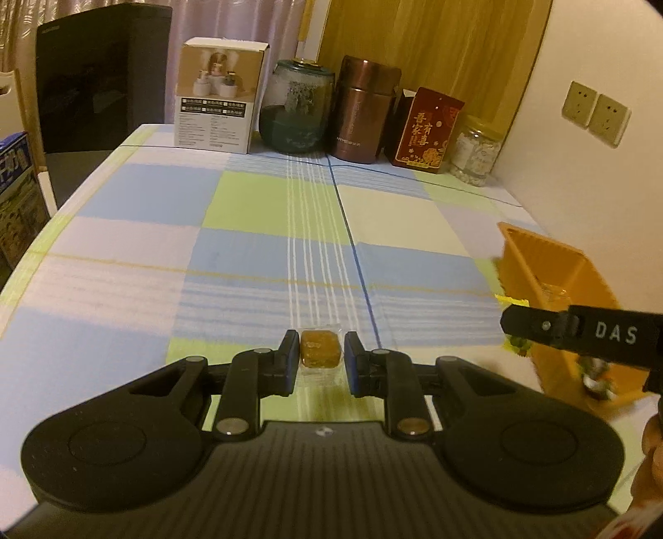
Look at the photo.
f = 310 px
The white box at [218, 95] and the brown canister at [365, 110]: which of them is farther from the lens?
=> The brown canister
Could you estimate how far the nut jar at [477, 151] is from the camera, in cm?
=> Approximately 56.0 centimeters
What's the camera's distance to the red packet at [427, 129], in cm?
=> Approximately 52.6 centimeters
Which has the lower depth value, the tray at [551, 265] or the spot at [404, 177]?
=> The tray at [551, 265]
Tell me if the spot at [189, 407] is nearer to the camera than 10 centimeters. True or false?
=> True
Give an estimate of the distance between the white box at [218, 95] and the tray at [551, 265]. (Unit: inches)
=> Approximately 22.4 inches
